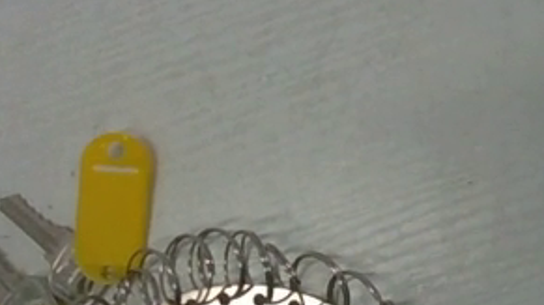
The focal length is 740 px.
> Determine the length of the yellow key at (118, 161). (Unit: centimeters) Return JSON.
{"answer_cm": 4.7}
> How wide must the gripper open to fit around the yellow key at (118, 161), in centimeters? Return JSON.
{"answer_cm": 2.4}
